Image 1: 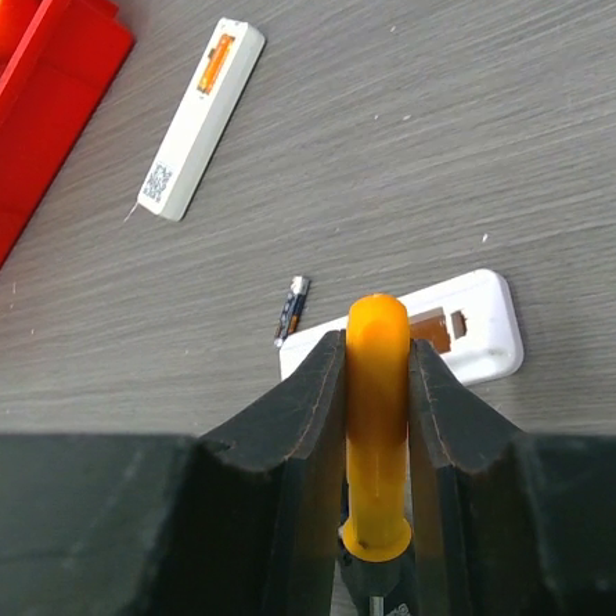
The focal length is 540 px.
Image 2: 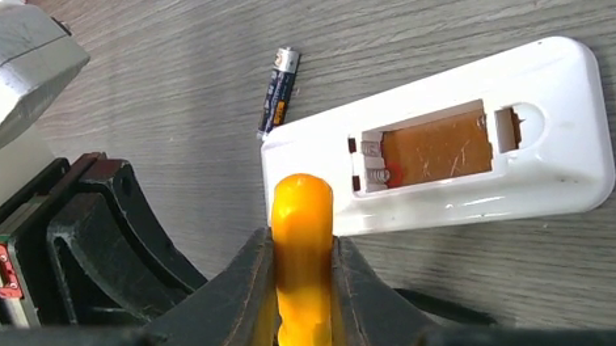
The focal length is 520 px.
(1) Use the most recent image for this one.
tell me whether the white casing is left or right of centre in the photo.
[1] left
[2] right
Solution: 2
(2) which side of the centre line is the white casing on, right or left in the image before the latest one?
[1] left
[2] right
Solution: 1
